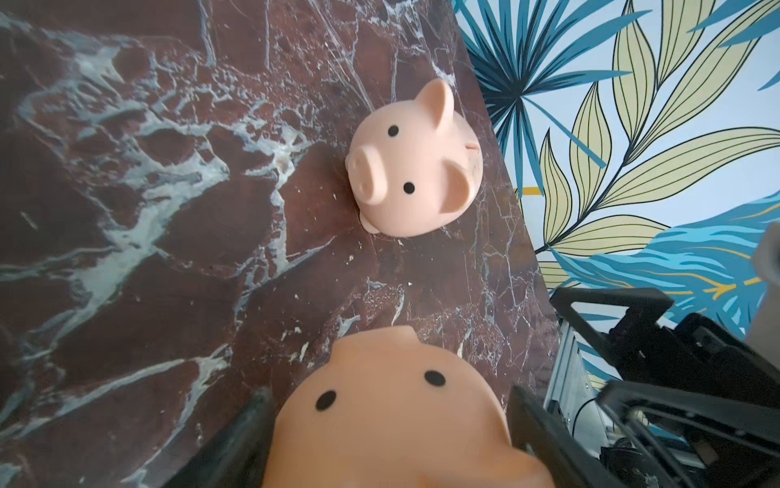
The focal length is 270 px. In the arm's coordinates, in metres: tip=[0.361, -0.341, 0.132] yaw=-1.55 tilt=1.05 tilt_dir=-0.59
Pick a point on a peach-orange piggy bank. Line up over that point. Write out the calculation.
Peach-orange piggy bank: at (394, 417)
Where the gripper would land: (389, 397)
Error right in the image ≈ -0.008 m
Error up in the image ≈ -0.003 m
Image right, in the arm's axes = (cos(yaw), sin(yaw)) = (cos(-1.55), sin(-1.55)) = (0.021, -1.000)
Image up, in the arm's axes = (-sin(yaw), cos(yaw)) = (1.000, 0.021)
Move = error right × image right + error up × image up = -0.008 × (0.021, -1.000) + (-0.003) × (1.000, 0.021) = (-0.003, 0.008) m
Goal = tip + move = (0.361, -0.341) + (-0.003, 0.008) = (0.358, -0.333) m
Length of the move = √((-0.003)² + 0.008²) = 0.009 m
Lined up to begin with (within 0.02 m)? 0.009 < 0.02, so yes
